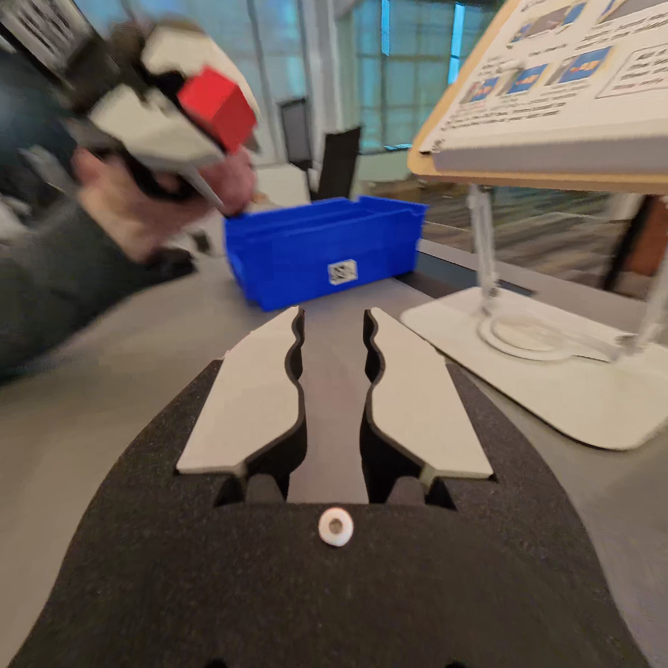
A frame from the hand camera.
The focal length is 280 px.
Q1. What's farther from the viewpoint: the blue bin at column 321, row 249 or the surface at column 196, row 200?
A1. The blue bin at column 321, row 249

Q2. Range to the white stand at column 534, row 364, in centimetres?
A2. ~25.4 centimetres

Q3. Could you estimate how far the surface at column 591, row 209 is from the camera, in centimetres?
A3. ~344.8 centimetres

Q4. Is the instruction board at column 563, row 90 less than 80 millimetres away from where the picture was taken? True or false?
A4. False

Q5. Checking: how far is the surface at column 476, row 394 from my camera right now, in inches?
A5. ~3.2 inches

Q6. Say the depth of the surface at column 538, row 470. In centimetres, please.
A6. ~6.3 centimetres

